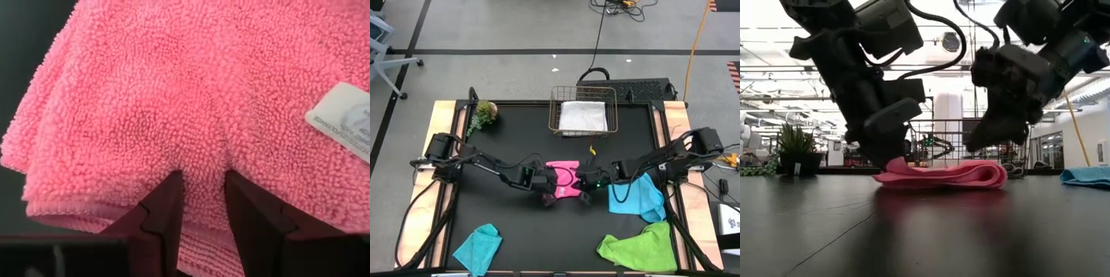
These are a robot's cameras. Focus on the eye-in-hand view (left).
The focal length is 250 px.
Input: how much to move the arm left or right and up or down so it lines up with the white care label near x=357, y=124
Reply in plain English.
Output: 6.4 cm to the right and 2.6 cm up to line up with the white care label near x=357, y=124.
